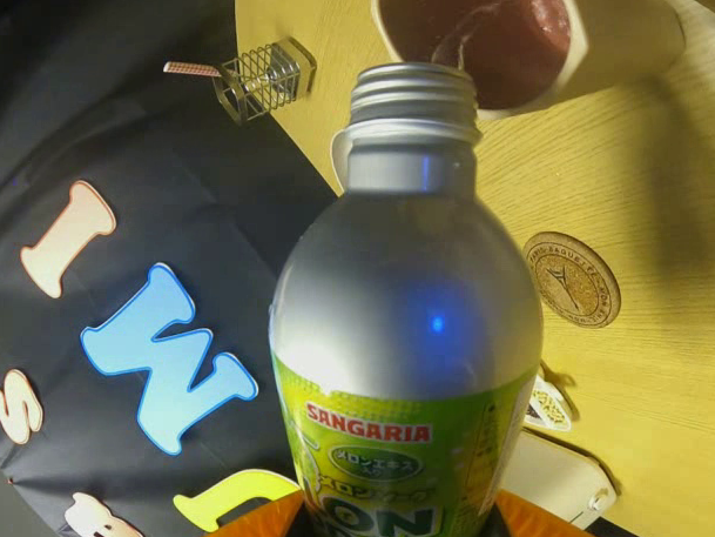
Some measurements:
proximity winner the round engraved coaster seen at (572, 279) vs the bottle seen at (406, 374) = bottle
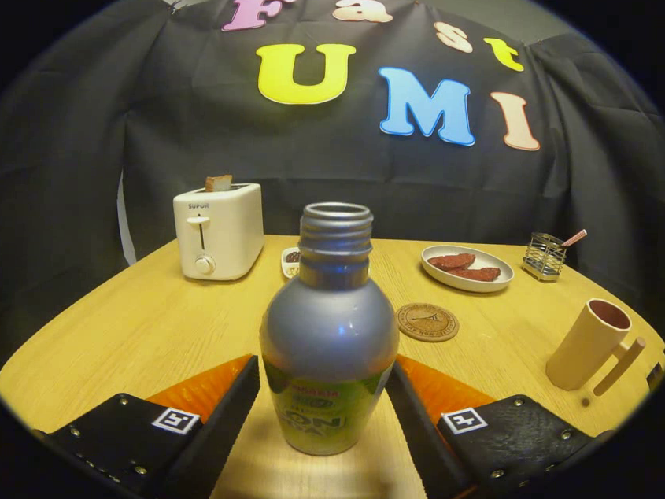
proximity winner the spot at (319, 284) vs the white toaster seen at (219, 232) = spot at (319, 284)
